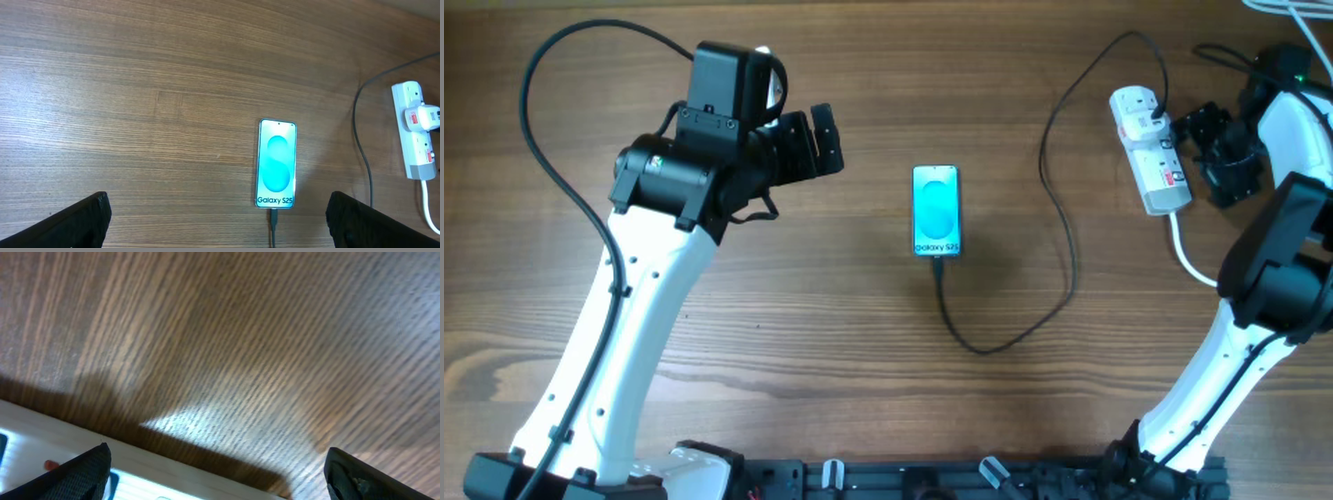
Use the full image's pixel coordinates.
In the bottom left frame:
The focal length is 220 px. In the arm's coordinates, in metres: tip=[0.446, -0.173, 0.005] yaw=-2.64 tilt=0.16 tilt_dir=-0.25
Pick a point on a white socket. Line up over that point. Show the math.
White socket: at (41, 434)
Where the gripper would land: (220, 438)
Offset right in the image ≈ -0.083 m
Offset up in the image ≈ 0.004 m
Image right, in the arm's axes = (cos(yaw), sin(yaw)) = (cos(-2.64), sin(-2.64)) = (-0.877, -0.481)
Image up, in the arm's axes = (-sin(yaw), cos(yaw)) = (0.481, -0.877)
Move = offset right × image right + offset up × image up = -0.083 × (-0.877, -0.481) + 0.004 × (0.481, -0.877) = (0.075, 0.036) m
Target = tip + move = (0.446, -0.173) + (0.075, 0.036) = (0.521, -0.137) m
Length of the move = √(0.075² + 0.036²) = 0.083 m
Lined up before the move (within 0.02 m)? 0.083 ≥ 0.02, so no
